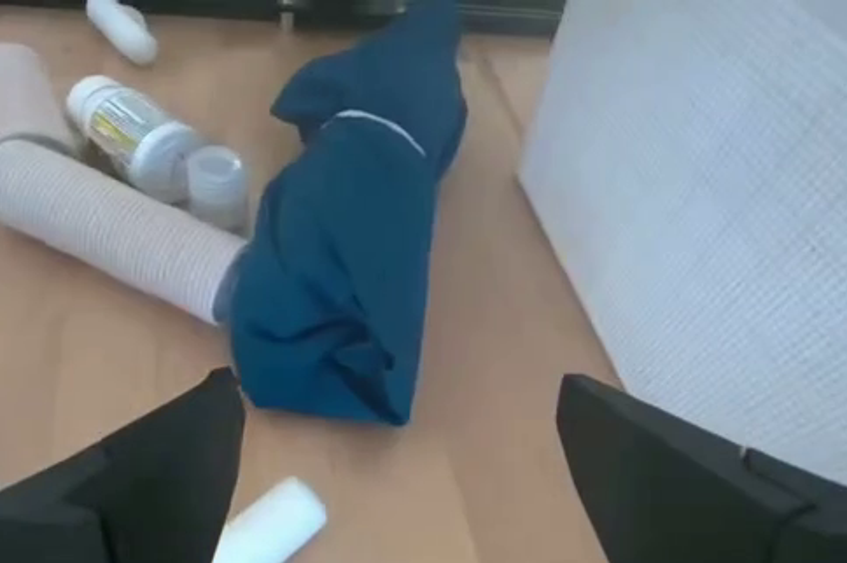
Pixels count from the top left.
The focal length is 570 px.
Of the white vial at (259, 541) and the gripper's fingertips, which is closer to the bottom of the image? The white vial at (259, 541) is nearer the bottom of the image than the gripper's fingertips.
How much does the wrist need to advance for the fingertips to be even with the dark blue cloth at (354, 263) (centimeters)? Depth-wise, along the approach, the dark blue cloth at (354, 263) lies in front of the fingers by 15.2cm.
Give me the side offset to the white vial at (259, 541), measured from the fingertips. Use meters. Lining my fingers up with the white vial at (259, 541) takes a sideways move of 0.047m to the left.
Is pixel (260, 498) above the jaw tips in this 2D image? No.
